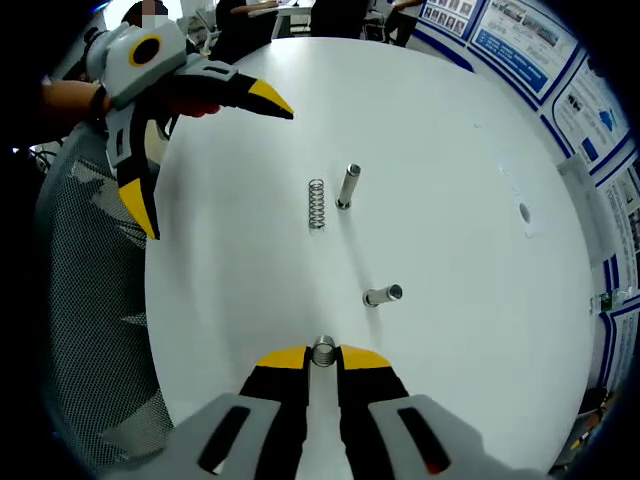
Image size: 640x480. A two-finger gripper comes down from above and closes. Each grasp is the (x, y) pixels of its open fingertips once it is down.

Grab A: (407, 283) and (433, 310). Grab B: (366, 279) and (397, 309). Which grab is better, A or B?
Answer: B

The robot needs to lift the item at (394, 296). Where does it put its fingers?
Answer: [[357, 323], [400, 270]]

